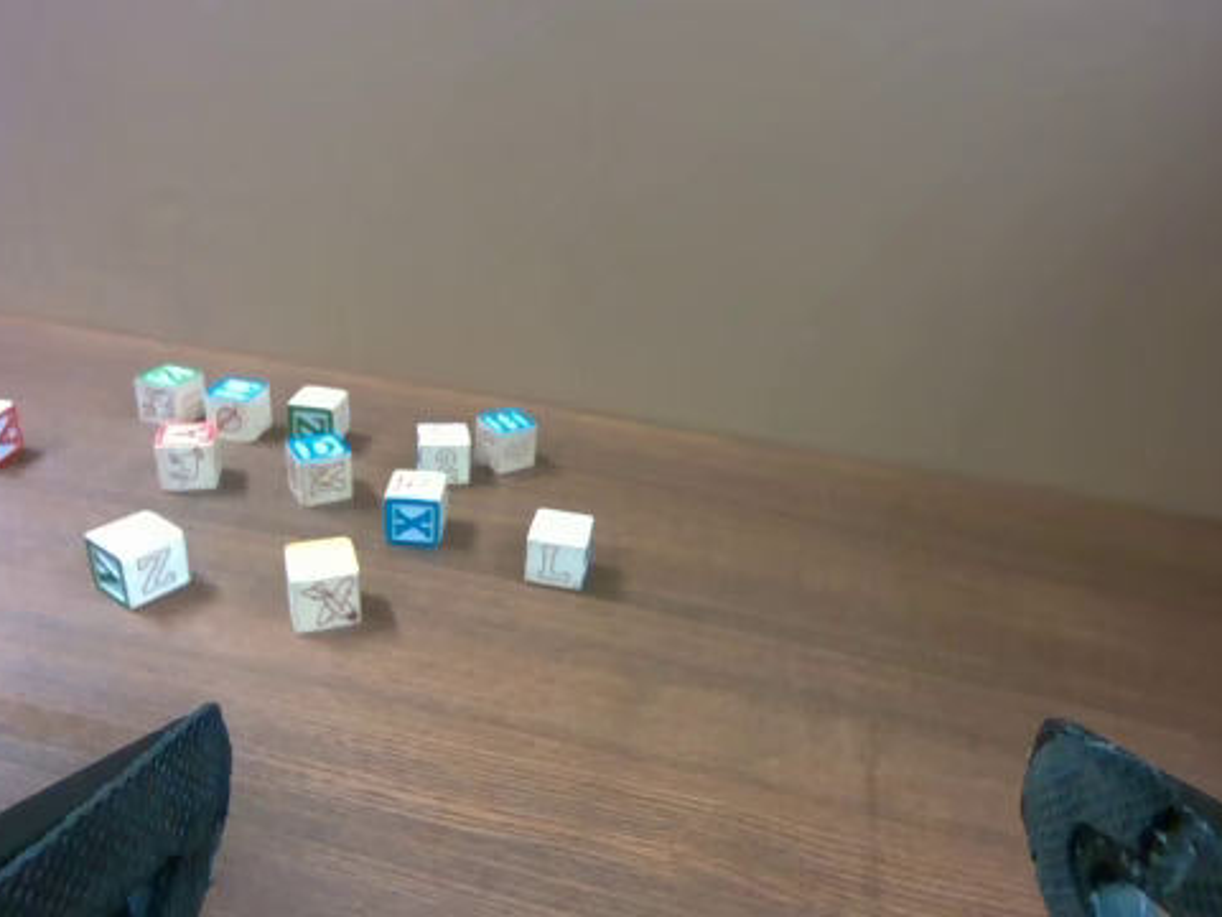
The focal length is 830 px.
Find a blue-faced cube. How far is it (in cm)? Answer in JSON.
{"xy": [413, 497], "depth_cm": 44.1}
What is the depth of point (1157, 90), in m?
0.500
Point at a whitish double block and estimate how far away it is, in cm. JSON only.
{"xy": [136, 546], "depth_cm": 37.1}
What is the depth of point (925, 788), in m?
0.336
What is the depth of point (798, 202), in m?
0.558
